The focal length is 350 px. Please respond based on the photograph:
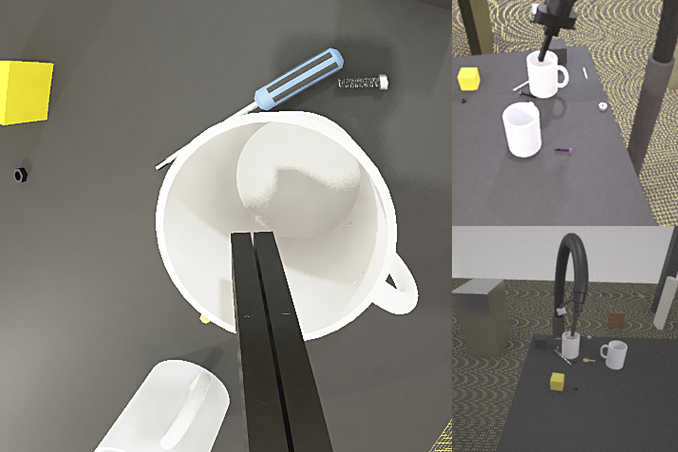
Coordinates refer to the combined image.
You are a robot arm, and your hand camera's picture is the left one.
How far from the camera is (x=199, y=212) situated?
0.163m

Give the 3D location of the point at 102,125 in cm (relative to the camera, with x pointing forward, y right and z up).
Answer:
(24.6, -9.4, 7.6)

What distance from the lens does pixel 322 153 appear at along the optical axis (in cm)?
20.5

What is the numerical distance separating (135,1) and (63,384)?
16.69 inches

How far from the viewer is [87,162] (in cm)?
26.0

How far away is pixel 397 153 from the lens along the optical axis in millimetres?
195

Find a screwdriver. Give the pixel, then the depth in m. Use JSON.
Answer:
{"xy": [286, 87], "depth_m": 0.189}

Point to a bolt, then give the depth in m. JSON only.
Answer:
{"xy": [366, 82], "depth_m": 0.182}

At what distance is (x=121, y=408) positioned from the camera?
0.356 metres

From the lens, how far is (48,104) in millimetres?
254

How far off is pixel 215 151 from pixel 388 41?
0.131 metres

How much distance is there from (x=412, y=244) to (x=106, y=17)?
0.894 ft

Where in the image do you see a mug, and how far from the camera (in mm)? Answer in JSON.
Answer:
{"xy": [291, 203], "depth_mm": 221}

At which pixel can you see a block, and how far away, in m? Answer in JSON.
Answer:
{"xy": [10, 91], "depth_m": 0.210}

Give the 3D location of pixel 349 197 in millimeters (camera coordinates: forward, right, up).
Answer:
(209, 77, 17)

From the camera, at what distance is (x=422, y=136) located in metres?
0.187

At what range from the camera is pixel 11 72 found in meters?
0.203
